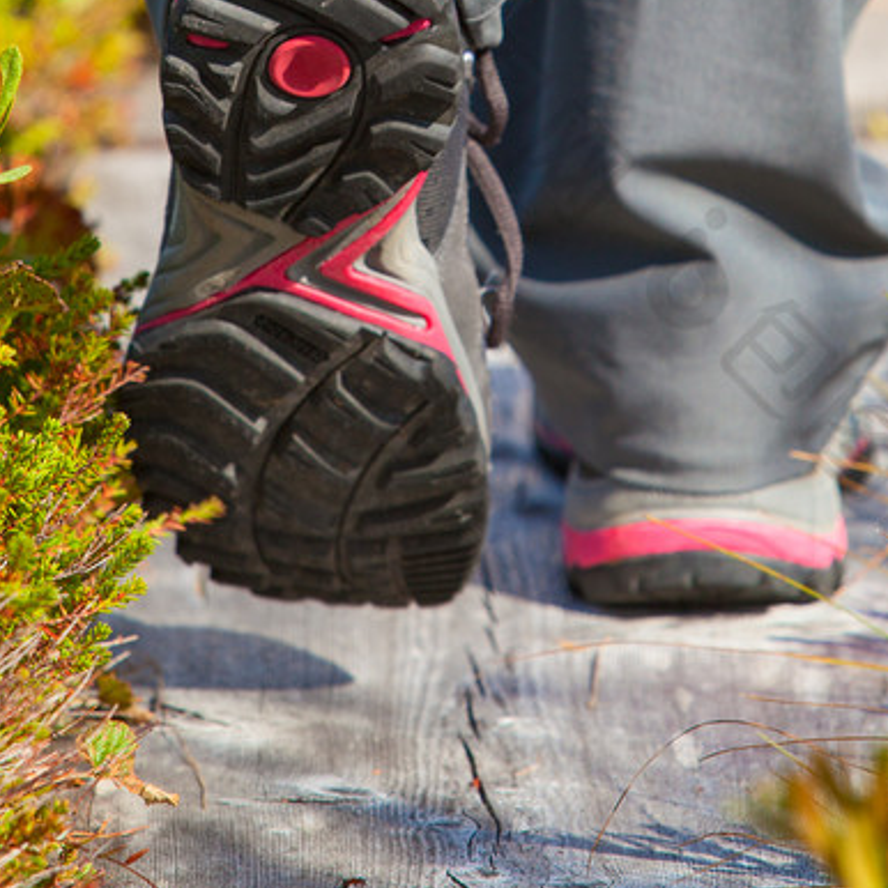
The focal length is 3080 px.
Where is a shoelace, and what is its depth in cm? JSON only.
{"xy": [495, 192], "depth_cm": 115.4}
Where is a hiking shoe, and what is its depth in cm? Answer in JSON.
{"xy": [316, 251], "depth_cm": 102.5}
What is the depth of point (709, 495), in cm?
121.3
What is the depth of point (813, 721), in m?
1.14
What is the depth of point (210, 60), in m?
0.97
